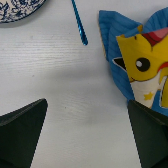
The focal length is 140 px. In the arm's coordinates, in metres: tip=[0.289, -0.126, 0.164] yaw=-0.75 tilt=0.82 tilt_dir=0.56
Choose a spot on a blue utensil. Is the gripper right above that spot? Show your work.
Blue utensil: pixel (79, 22)
Where the gripper would land: (72, 87)
Offset right in the picture ~ 0.015 m
Offset up in the picture ~ 0.131 m
Picture right, in the arm's axes = (cos(yaw), sin(yaw)) = (cos(-0.75), sin(-0.75)) = (0.732, -0.682)
Picture up, in the arm's axes = (-sin(yaw), cos(yaw)) = (0.682, 0.732)
Move = offset right * picture right + offset up * picture up = 0.015 * (0.732, -0.682) + 0.131 * (0.682, 0.732) = (0.100, 0.086) m
Target = tip + move = (0.289, -0.126) + (0.100, 0.086) = (0.389, -0.040) m
Distance to move = sqrt(0.100**2 + 0.086**2) = 0.132 m
Lined up (within 0.02 m)? 0.132 >= 0.02, so no
